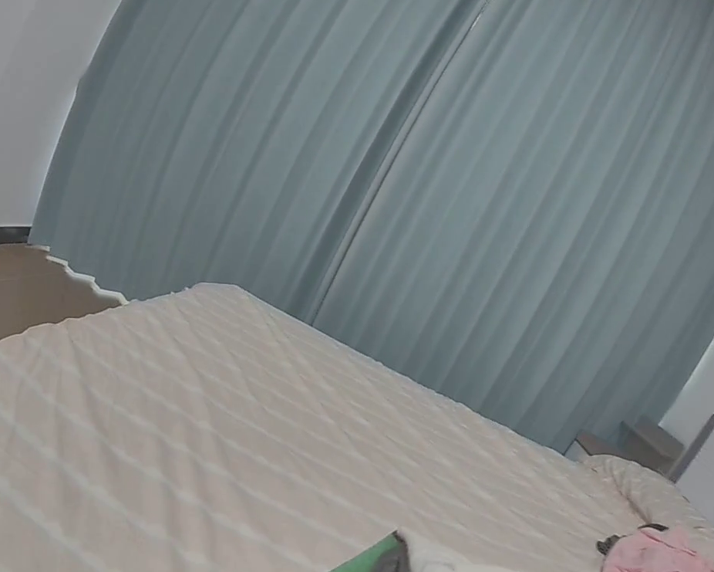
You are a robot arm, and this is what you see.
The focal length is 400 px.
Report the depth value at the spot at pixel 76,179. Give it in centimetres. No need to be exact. 176 centimetres
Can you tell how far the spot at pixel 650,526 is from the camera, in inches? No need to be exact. 30 inches
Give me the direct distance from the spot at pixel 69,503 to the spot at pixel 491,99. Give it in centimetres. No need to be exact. 173 centimetres
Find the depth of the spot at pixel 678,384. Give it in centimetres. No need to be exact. 149 centimetres
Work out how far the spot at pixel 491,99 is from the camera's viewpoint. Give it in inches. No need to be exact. 59 inches
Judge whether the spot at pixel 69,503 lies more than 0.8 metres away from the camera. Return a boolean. false
